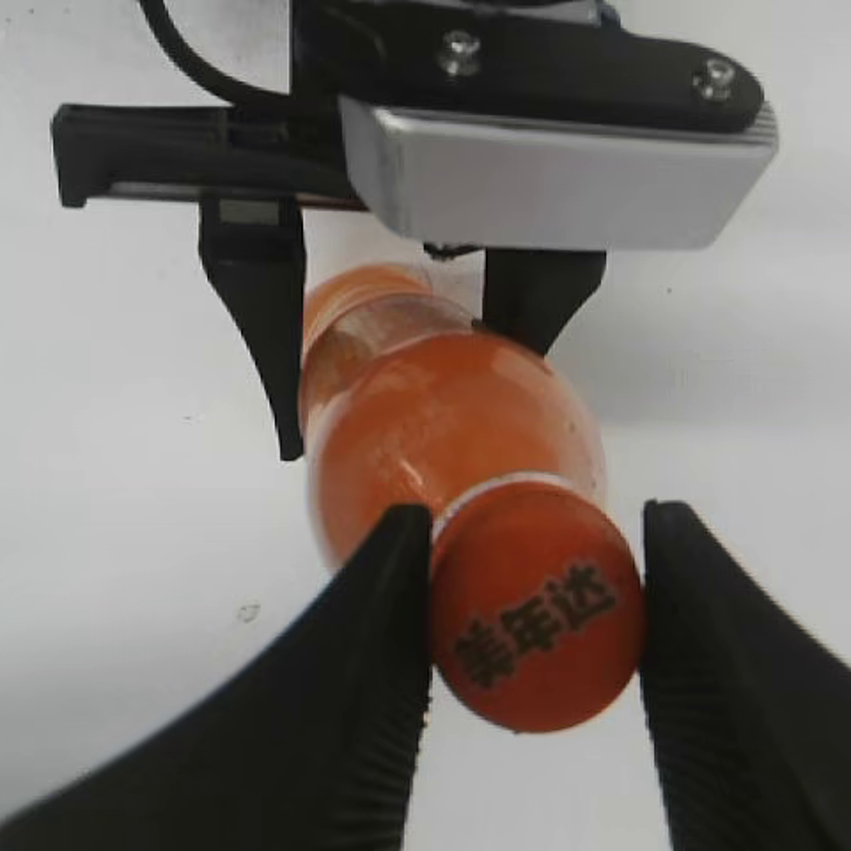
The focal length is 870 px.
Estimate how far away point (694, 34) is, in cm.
35.1
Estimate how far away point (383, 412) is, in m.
0.154
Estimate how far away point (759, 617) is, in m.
0.088
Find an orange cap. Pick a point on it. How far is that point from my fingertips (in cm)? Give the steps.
Where the fingertips would meet: at (539, 575), depth ≈ 12.1 cm
Orange cap: at (538, 619), depth ≈ 10.8 cm
Ahead = object depth - fingertip depth = 10.8 - 12.1 = -1.3 cm
Right of the fingertips ≈ 0.0 cm
Down from the fingertips ≈ 0.3 cm
Straight-line distance = √(ahead² + right² + down²) = √((-1.3)² + 0.0² + 0.3²) = 1.3 cm
